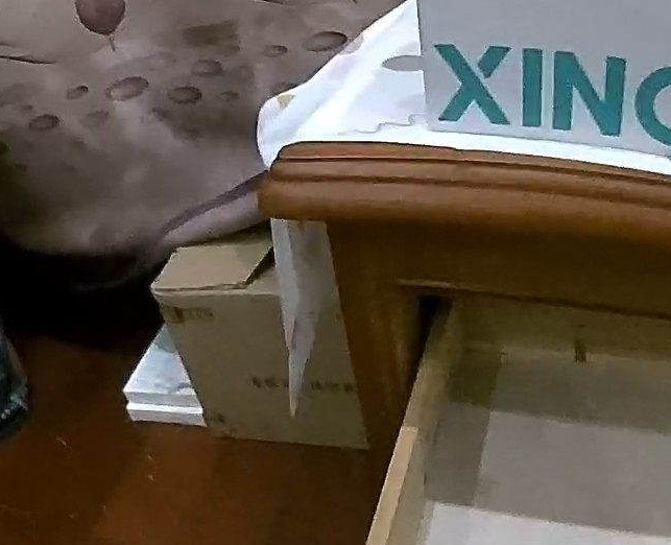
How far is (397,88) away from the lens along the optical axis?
1.134ft

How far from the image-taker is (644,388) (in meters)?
0.426

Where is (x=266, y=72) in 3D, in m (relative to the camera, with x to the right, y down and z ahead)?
(-0.077, -0.221, 0.679)

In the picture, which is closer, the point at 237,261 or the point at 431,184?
the point at 431,184

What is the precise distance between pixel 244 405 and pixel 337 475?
141 millimetres

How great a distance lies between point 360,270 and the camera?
0.343 metres

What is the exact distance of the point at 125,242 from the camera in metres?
0.829

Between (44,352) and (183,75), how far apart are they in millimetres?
588

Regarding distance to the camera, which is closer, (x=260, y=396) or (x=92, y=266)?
(x=260, y=396)

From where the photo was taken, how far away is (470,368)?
46.6 centimetres

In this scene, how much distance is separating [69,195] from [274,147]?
1.258 feet

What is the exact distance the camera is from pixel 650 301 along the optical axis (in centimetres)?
29.2

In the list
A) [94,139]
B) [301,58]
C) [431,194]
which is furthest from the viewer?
[94,139]

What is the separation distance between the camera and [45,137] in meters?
0.768

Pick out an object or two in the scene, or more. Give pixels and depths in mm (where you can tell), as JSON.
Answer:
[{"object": "wood floor", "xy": [157, 536], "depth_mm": 697}, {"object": "nightstand", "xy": [616, 233], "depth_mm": 247}, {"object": "dotted cloth", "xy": [344, 66]}]

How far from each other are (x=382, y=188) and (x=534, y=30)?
0.311 ft

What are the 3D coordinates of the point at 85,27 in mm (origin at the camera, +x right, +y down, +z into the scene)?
(-292, -303, 683)

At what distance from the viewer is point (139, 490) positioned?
75.8 centimetres
